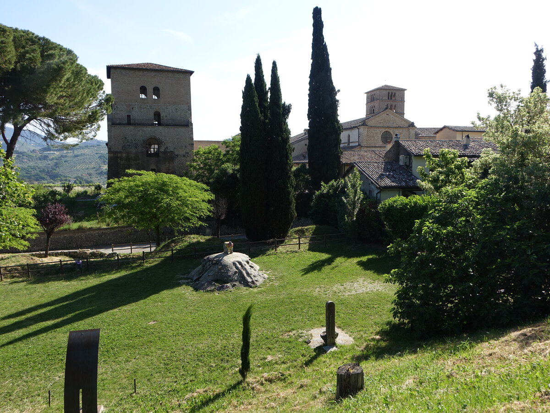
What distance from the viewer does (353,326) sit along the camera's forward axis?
10609mm

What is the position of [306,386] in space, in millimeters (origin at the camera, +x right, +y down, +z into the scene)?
(640, 3612, 7121)

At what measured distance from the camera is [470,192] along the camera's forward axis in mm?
9672

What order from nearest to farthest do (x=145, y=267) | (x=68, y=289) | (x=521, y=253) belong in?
(x=521, y=253)
(x=68, y=289)
(x=145, y=267)

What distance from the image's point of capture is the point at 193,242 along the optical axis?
898 inches

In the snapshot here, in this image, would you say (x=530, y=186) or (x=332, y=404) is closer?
(x=332, y=404)

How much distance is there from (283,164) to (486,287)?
16.4 m

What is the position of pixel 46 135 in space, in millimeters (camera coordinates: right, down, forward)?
(-20758, -6475, 32219)

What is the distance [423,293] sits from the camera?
8844mm

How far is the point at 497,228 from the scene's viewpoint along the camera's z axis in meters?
8.43

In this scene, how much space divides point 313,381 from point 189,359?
364 cm

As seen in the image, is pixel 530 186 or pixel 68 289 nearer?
pixel 530 186

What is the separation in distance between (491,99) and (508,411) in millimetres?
13182

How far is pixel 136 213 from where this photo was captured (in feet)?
67.0

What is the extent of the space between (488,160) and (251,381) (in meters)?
11.6

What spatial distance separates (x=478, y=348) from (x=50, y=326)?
13.0 metres

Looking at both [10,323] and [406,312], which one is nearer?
[406,312]

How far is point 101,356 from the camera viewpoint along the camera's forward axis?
32.3 ft

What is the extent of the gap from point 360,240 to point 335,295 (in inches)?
396

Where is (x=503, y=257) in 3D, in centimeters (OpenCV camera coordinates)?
(536, 120, 832)

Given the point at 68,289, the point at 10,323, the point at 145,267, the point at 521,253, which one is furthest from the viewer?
the point at 145,267

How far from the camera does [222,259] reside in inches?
661

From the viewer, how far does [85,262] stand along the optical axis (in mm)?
20219
